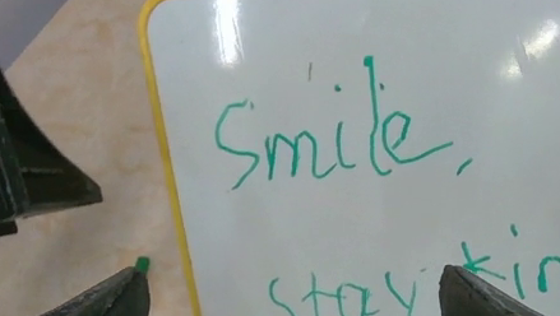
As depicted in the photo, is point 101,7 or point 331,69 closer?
point 331,69

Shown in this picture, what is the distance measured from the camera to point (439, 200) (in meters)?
0.340

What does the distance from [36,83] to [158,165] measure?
248 mm

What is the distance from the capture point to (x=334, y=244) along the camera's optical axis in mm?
360

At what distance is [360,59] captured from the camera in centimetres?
32.7

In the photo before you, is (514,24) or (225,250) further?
(225,250)

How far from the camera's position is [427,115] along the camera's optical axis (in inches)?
12.91

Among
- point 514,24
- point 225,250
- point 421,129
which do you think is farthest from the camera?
point 225,250

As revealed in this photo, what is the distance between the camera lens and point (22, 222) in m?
0.585

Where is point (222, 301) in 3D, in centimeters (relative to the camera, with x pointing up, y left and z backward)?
(-10.2, 4.0, -38.7)

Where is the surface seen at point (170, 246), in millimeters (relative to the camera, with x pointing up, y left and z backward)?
(-85, 103, -526)

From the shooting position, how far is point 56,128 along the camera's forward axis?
666 mm

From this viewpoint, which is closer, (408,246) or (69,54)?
(408,246)

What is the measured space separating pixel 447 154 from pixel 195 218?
169 mm

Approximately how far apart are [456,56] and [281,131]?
0.370 feet

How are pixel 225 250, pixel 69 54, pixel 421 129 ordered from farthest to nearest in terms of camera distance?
pixel 69 54, pixel 225 250, pixel 421 129

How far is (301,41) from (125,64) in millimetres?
439

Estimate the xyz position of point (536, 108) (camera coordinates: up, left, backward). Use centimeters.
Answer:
(2.8, -14.9, -31.5)

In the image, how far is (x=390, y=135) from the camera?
335 mm

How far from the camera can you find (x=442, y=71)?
1.051ft

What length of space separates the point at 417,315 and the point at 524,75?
0.553 feet

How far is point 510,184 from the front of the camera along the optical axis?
1.080 ft

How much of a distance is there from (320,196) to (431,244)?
78 millimetres
